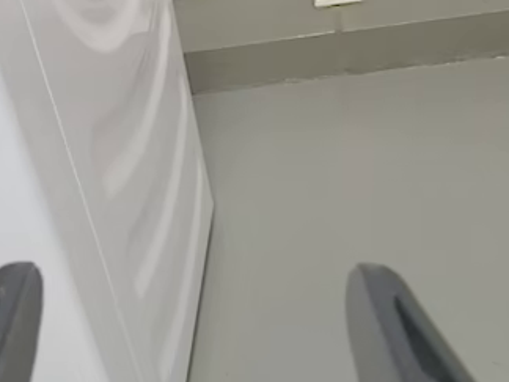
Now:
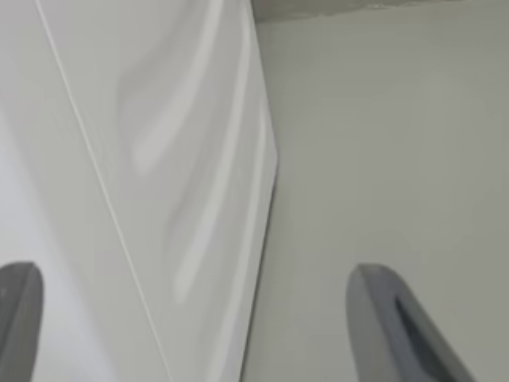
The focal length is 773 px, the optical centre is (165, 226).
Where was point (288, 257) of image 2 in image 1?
[224, 283]
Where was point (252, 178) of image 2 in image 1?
[192, 217]
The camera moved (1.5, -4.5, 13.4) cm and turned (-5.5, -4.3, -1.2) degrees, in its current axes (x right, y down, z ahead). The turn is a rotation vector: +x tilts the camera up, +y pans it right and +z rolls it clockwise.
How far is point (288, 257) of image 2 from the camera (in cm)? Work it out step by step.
In image 1: (224, 283)
Lens distortion: small
With the camera's turn undone = (224, 283) rotated by (5.5, 4.3, 1.2) degrees = (282, 211)
Shift in y = 211 - 257 = -46 px
Pixels from centre = 211 - 226 = -15 px
Depth = (focal length * move down - pixels from centre * move ahead) / shift = (773 * (-4.5) - (-15) * 13.4) / (-46) = (-3478.5 - (-201)) / (-46) = -3277.5 / (-46) = 71.2 cm
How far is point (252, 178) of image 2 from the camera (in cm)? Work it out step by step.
In image 1: (192, 217)
Lens distortion: small
With the camera's turn undone = (192, 217) rotated by (5.5, 4.3, 1.2) degrees = (252, 143)
Shift in y = 143 - 178 = -35 px
Pixels from centre = 143 - 226 = -83 px
Depth = (focal length * move down - pixels from centre * move ahead) / shift = (773 * (-4.5) - (-83) * 13.4) / (-35) = (-3478.5 - (-1112.2)) / (-35) = -2366.3 / (-35) = 67.6 cm
